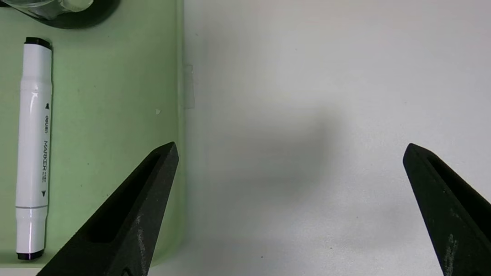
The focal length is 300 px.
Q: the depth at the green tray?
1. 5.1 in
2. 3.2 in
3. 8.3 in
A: 3
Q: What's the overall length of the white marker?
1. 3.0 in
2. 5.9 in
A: 2
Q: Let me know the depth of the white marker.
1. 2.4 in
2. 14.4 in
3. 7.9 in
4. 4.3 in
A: 3
